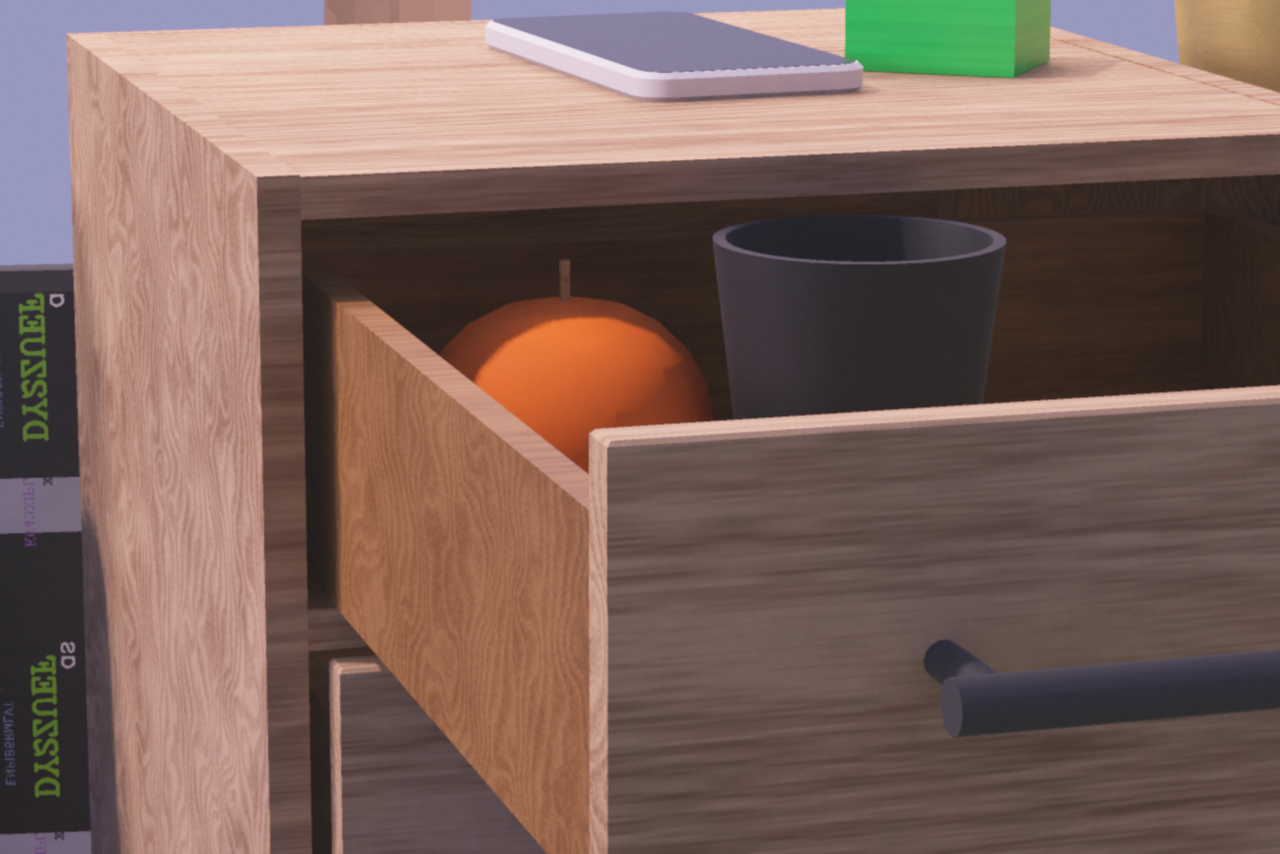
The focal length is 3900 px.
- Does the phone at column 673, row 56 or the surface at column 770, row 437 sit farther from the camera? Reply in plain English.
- Out of the phone at column 673, row 56 and the surface at column 770, row 437, the one further from the camera is the phone at column 673, row 56.
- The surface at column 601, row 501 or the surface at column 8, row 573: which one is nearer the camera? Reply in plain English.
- In the comparison between the surface at column 601, row 501 and the surface at column 8, row 573, the closer to the camera is the surface at column 601, row 501.
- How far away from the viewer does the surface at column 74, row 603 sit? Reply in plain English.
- In camera coordinates, the surface at column 74, row 603 has a depth of 143.6 centimeters.
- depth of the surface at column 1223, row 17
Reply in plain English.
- From the lens, the surface at column 1223, row 17 is about 123.7 centimeters away.
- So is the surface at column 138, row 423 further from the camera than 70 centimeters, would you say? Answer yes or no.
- yes
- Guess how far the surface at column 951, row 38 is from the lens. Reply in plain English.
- The surface at column 951, row 38 appears at a camera distance of 111.3 centimeters.
